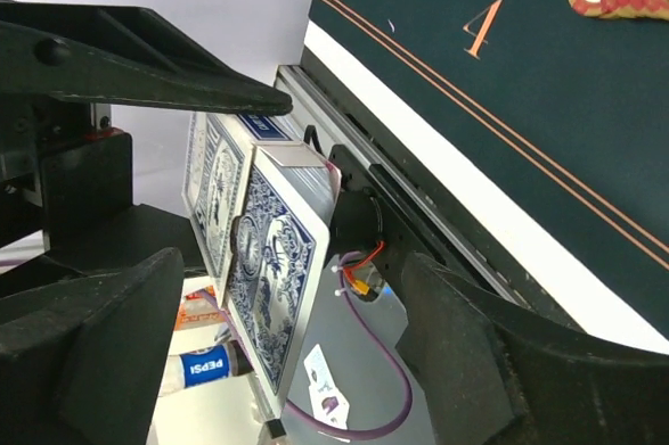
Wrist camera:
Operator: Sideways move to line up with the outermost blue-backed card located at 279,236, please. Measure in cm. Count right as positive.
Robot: -0.4
